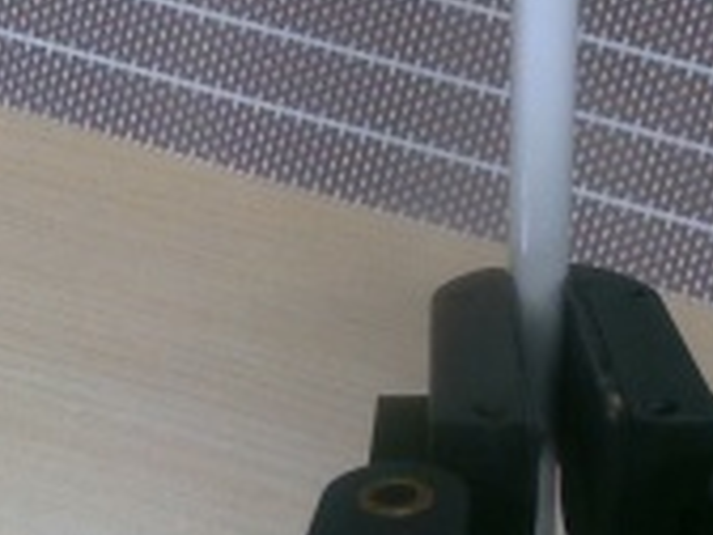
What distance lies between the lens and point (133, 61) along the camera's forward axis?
0.171 metres

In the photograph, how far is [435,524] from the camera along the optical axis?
6.6cm

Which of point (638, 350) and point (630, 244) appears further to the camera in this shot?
point (630, 244)

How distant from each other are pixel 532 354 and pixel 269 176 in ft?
0.281

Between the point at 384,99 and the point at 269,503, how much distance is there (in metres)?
0.078

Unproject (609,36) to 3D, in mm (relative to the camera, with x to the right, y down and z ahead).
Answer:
(44, -40, 156)

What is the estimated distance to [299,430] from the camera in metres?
0.173

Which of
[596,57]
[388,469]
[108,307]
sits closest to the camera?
[388,469]

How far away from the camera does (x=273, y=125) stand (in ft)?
0.551

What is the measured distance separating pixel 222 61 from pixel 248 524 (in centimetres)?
8.6

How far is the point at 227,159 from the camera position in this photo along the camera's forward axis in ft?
0.559

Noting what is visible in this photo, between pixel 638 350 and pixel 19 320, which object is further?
pixel 19 320

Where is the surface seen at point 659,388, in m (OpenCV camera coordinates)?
(0.026, 0.010, 0.076)

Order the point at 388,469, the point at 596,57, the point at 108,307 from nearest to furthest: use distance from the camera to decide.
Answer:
the point at 388,469 < the point at 596,57 < the point at 108,307

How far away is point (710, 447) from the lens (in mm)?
72

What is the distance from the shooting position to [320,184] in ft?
0.549

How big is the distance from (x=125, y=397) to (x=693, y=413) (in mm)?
128

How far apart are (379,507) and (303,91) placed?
0.109m

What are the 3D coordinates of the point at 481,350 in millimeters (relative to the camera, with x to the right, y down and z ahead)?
(12, 8, 84)

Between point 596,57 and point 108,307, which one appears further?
point 108,307

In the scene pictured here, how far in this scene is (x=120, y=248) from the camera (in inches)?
6.91

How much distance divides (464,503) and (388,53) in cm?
11.0

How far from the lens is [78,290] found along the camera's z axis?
0.584 ft
